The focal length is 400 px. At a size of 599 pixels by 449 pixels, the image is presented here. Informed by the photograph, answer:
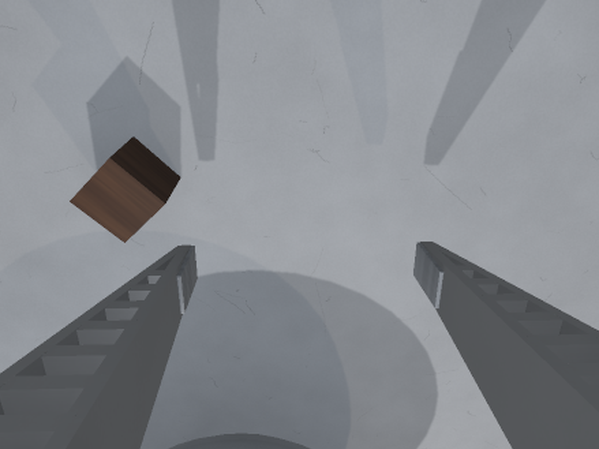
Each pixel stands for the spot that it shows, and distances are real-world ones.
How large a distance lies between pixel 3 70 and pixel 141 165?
59 mm

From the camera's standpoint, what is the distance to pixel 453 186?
16.7 centimetres

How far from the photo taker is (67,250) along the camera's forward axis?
0.579 ft

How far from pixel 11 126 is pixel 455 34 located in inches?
6.55

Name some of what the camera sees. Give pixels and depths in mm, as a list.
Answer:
- block (127, 190): 137 mm

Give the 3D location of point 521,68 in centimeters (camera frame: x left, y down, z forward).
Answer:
(-8.0, -5.7, 14.4)

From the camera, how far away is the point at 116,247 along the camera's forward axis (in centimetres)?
17.7

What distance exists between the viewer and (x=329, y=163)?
0.525 ft

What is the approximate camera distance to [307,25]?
134 mm

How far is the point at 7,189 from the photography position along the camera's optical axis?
0.16 meters

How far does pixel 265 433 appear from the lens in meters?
0.24

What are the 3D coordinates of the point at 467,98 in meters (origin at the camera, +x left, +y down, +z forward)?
(-0.063, -0.047, 0.149)

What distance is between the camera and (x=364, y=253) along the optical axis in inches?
7.17
